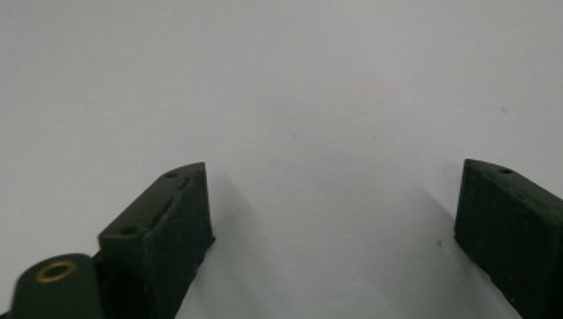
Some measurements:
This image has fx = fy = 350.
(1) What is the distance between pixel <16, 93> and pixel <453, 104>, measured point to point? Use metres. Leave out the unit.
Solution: 0.159
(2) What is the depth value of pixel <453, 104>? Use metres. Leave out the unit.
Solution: 0.121
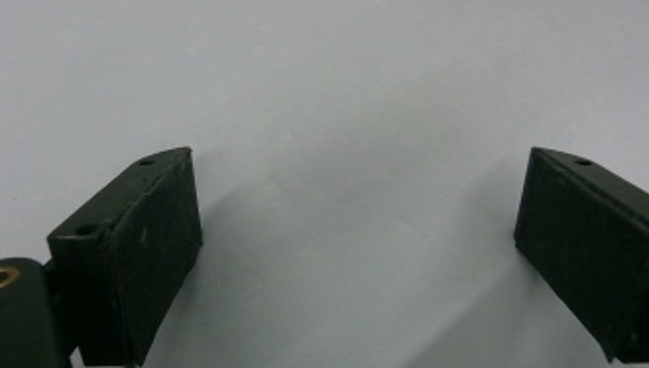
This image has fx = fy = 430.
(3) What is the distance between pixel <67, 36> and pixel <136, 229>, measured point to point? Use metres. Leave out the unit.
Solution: 0.115
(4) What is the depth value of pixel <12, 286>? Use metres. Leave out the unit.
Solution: 0.065
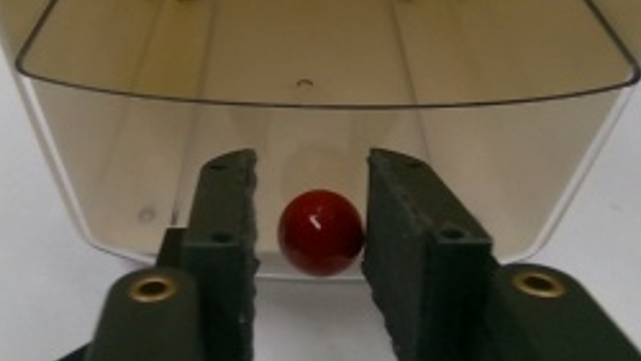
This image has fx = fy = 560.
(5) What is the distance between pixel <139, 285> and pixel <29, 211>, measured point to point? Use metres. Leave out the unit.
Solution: 0.136
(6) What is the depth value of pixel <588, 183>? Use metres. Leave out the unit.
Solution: 0.204
